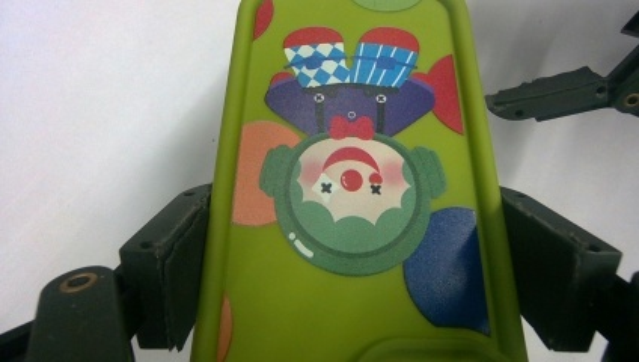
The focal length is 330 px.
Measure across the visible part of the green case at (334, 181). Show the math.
Physical span: about 6.4 cm
Opposite edges: (214, 181), (496, 181)
Apparent span = 496 - 214 = 282 px
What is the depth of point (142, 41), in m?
0.191
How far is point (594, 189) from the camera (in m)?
0.183
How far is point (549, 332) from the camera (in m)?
0.060
